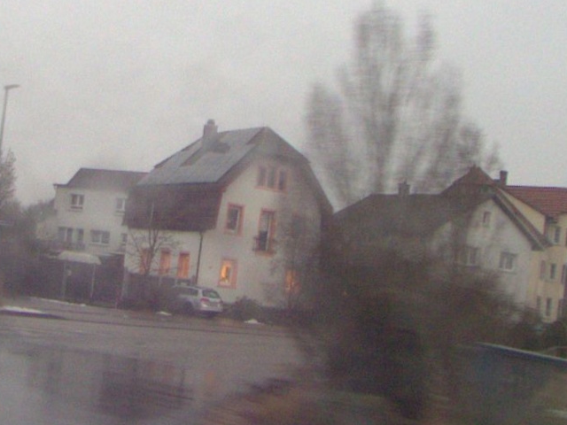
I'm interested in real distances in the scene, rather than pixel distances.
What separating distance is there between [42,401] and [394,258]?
21.5ft

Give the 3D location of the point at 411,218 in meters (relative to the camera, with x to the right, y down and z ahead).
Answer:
(1.92, 0.11, 14.12)

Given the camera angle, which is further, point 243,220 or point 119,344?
point 243,220

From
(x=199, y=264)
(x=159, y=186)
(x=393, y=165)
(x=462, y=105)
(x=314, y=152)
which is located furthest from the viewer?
(x=199, y=264)

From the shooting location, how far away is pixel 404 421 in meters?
9.33

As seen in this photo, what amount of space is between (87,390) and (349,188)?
58189mm

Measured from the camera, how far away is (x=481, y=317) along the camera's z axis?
16.4 meters

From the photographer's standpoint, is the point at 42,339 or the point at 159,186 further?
the point at 159,186

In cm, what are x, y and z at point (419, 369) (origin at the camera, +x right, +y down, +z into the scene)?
(156, 180, 1073)

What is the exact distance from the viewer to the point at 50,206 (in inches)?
2785

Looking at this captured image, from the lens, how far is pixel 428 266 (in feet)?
42.2

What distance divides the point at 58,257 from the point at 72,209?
21.1 m

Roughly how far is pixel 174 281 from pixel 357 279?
112ft

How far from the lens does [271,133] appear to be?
51810 millimetres

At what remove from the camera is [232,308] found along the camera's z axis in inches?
1952

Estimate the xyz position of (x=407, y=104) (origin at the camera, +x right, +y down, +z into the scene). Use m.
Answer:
(1.74, -1.49, 13.42)

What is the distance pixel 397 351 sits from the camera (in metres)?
10.7

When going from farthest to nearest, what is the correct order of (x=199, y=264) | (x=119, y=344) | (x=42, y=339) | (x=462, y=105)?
1. (x=199, y=264)
2. (x=119, y=344)
3. (x=42, y=339)
4. (x=462, y=105)

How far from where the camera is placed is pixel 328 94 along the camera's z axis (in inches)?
552

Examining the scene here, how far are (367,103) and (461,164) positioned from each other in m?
1.66

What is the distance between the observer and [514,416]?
292 inches

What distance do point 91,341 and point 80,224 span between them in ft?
171

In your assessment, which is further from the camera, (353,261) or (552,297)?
(552,297)
